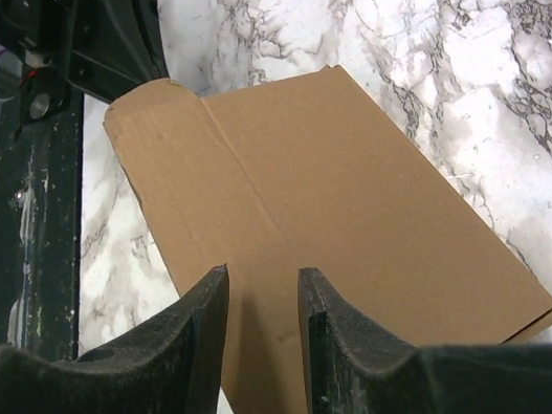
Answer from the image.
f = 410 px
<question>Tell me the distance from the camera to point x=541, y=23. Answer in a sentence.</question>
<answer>The depth is 25.9 centimeters.</answer>
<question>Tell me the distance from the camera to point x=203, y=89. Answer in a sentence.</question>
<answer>The depth is 36.6 centimeters.</answer>
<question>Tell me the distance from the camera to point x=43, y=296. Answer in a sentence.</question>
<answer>The depth is 38.2 centimeters.</answer>
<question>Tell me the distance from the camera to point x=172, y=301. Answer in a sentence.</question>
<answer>The depth is 31.9 centimeters.</answer>
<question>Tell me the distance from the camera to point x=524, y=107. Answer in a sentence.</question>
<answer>The depth is 24.9 centimeters.</answer>
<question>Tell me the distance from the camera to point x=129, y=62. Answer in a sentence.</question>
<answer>The depth is 27.1 centimeters.</answer>
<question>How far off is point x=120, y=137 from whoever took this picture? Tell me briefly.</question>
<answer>About 19.8 centimeters.</answer>
